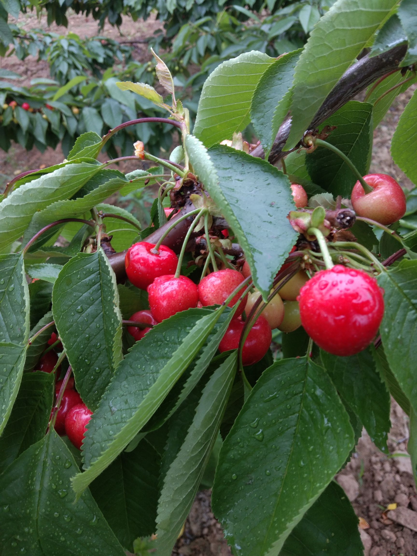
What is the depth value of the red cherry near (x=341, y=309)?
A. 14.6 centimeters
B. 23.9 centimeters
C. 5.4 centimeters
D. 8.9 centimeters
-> A
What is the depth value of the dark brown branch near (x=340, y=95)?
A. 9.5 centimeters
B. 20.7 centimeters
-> B
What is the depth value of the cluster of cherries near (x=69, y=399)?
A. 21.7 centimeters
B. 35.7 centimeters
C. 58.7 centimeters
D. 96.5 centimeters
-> A
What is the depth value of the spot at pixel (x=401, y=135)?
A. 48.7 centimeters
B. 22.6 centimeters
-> B
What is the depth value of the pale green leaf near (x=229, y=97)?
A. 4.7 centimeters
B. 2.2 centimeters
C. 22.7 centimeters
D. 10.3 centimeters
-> C
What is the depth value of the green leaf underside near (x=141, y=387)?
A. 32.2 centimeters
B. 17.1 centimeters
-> B
